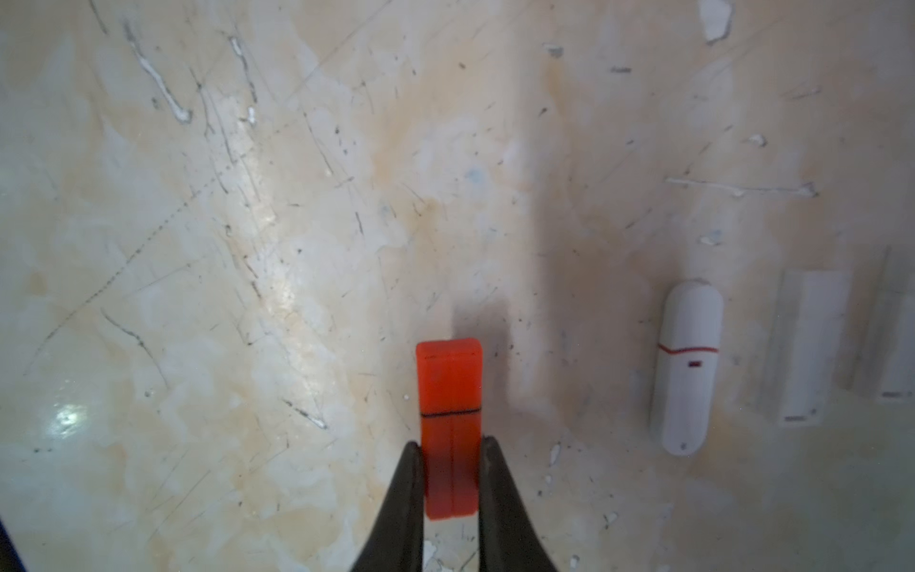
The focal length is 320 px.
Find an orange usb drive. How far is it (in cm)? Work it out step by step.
Position in the image: (449, 362)
Edge pixels: (421, 430), (480, 427)
Span in pixels = √((480 - 421)² + (430 - 427)²) = 59 px
Actual span ≈ 1.6 cm
Depth = focal length × actual span / span in pixels = 320 × 1.6 / 59 = 8.7 cm
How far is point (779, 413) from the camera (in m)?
0.12
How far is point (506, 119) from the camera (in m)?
0.10
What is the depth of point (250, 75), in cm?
9.2
